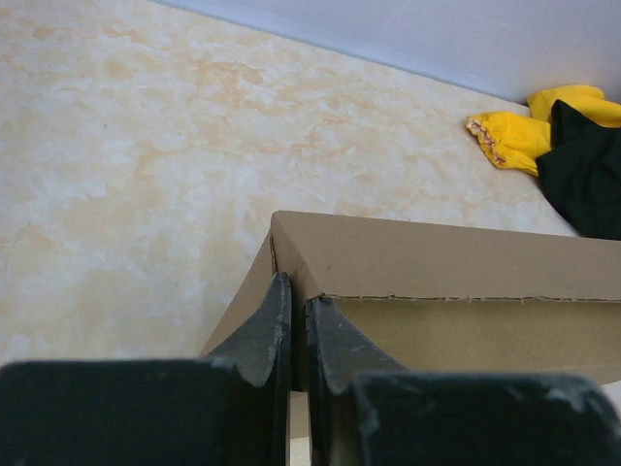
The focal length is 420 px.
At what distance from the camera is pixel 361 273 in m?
0.136

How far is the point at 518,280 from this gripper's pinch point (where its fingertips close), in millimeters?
91

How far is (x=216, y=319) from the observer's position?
0.321 m

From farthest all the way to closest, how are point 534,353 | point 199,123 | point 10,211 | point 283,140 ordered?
point 283,140 > point 199,123 > point 10,211 > point 534,353

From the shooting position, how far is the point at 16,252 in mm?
287

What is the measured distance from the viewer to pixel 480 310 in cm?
19.0

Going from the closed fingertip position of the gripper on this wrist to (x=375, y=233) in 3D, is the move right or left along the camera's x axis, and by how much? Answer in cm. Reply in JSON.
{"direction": "right", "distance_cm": 2.8}

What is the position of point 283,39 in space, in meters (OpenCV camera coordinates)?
(-0.033, -0.238, 0.513)

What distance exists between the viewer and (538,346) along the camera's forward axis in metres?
0.190

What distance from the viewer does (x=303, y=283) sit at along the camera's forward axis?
5.16 inches

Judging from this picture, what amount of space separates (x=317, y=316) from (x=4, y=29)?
0.435 metres

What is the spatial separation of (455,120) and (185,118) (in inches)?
14.23

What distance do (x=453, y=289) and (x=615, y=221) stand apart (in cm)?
53.6

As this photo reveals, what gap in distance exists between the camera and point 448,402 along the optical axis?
0.105ft

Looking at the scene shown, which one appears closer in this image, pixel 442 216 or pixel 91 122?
pixel 91 122

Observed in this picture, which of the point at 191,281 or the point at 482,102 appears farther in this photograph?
the point at 482,102

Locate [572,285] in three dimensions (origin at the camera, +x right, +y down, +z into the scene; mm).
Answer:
(112, 23, 181)

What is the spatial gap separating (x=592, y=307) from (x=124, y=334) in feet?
0.945

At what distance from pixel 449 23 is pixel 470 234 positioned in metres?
0.466

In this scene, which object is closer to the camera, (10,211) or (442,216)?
(10,211)

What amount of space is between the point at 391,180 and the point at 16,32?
0.390 m

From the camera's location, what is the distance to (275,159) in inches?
16.43

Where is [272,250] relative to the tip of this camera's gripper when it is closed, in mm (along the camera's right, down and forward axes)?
(-11, -13, 5)

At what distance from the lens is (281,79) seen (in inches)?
18.79

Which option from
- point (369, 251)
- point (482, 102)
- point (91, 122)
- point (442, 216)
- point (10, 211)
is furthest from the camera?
point (482, 102)

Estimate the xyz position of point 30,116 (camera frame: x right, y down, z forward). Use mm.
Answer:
(-233, -97, 339)

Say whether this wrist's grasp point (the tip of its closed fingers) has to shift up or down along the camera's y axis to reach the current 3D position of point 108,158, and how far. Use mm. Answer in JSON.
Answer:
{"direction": "up", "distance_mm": 82}
